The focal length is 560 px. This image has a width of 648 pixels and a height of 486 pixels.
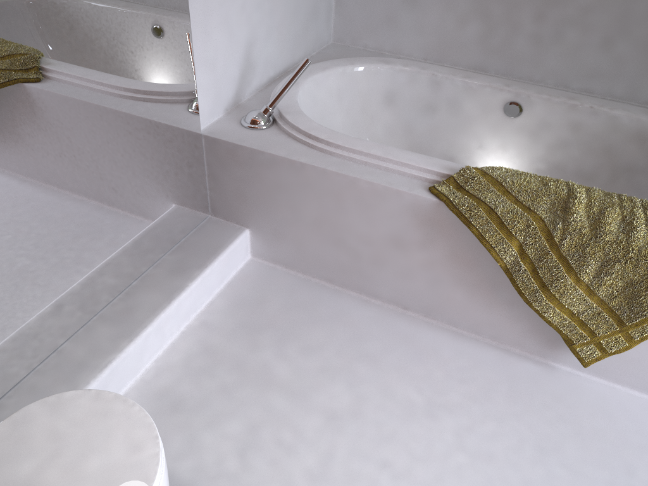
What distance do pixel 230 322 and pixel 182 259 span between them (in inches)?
10.2

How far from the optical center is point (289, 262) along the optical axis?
1.97m

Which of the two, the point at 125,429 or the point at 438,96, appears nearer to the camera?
the point at 125,429

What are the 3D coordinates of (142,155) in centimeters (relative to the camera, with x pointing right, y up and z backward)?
(-51, 24, -158)

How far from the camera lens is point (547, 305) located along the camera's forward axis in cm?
153

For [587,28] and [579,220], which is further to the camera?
[587,28]

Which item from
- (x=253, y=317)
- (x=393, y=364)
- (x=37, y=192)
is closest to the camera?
(x=37, y=192)

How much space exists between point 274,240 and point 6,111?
0.96 m

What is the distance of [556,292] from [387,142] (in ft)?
3.82

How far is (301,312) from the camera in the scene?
1.84 m

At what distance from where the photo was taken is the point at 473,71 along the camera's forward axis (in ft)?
7.80

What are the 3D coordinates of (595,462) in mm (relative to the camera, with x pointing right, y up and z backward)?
(703, -570, -1455)

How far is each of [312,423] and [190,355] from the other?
1.40ft

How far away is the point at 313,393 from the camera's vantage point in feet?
5.20

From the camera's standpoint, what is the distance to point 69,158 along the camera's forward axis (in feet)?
4.40

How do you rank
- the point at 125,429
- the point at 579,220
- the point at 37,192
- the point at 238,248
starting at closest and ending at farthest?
the point at 125,429 → the point at 37,192 → the point at 579,220 → the point at 238,248

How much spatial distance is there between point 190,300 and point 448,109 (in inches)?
51.4

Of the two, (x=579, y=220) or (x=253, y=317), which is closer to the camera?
(x=579, y=220)

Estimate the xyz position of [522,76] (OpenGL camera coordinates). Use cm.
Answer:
(82, 69, -231)

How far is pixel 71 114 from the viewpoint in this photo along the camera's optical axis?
4.29 ft

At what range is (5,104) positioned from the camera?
1145 mm

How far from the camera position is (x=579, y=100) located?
82.6 inches

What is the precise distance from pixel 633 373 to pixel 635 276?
1.19ft
